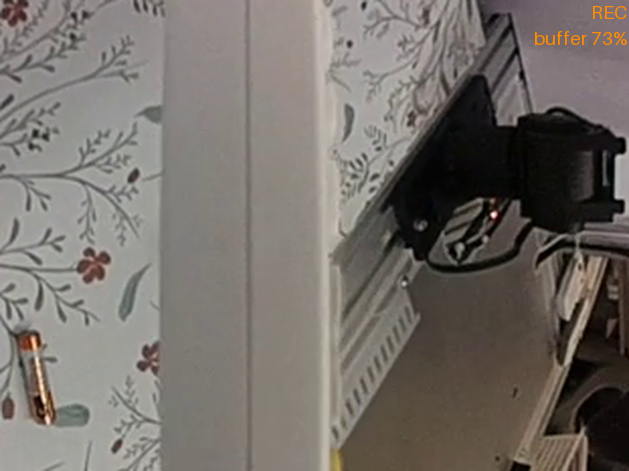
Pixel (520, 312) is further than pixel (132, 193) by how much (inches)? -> 18.1 inches
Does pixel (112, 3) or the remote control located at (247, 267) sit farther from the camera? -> pixel (112, 3)
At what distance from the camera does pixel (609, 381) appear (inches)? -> 69.2 inches
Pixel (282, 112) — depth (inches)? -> 3.1 inches
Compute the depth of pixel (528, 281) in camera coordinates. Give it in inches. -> 31.4 inches
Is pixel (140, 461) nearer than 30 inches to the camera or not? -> yes
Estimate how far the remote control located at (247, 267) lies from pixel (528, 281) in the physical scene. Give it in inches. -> 30.4 inches
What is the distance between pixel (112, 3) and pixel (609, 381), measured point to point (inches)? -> 70.2 inches
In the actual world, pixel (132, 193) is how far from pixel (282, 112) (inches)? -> 10.4 inches
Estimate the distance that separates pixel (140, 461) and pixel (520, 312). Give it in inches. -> 21.9 inches
